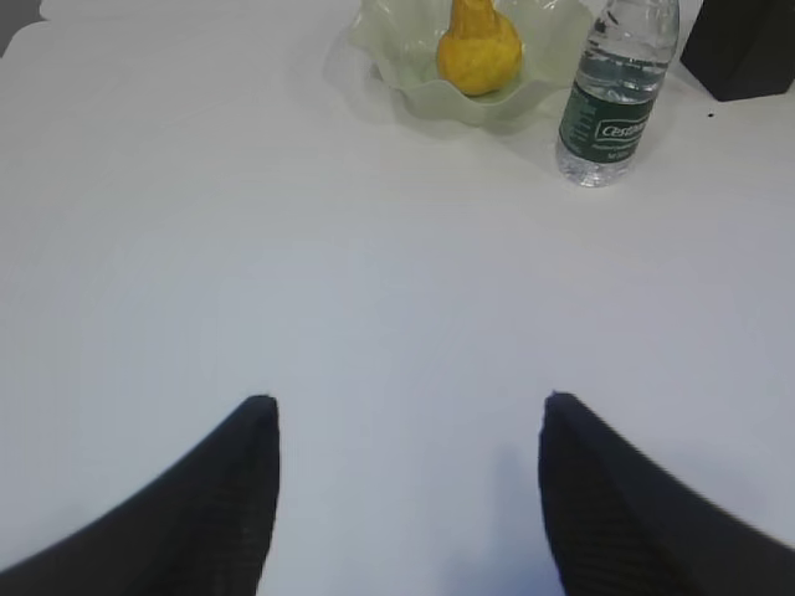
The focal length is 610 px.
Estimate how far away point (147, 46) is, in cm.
60.4
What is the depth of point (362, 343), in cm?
39.5
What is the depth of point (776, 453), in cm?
35.4
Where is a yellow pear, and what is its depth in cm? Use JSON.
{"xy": [478, 52], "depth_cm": 51.9}
